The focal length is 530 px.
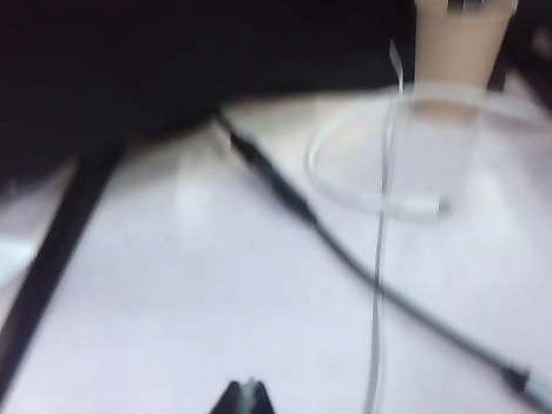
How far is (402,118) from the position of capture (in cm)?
43.9

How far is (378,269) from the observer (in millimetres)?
305

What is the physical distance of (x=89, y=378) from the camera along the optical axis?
259 millimetres

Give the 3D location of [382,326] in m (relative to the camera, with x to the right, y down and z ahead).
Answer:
(0.055, 0.061, 0.274)

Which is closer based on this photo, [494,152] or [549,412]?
[549,412]

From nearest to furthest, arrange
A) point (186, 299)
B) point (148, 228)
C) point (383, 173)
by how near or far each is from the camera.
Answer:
point (186, 299)
point (148, 228)
point (383, 173)

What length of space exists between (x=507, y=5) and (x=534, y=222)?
0.172 metres

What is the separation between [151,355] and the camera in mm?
267

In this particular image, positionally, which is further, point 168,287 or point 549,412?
point 168,287

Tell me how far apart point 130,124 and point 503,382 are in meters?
0.255

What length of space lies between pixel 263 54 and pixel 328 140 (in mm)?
87

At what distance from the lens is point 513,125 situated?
425mm

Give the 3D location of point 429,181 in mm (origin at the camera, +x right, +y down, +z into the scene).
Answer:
(108, -18, 370)

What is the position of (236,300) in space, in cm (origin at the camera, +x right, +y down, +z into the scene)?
(-2.1, 5.0, 29.2)

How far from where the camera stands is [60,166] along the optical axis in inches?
15.33

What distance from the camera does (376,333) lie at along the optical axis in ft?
0.890

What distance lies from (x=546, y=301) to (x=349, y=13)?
0.240 m

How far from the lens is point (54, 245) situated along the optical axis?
316mm

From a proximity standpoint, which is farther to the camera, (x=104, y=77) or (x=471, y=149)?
(x=471, y=149)

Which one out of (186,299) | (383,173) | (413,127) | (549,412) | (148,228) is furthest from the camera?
(413,127)

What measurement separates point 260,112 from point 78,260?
20.2 cm

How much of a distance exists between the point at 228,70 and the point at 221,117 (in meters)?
0.071

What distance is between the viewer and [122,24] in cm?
30.0
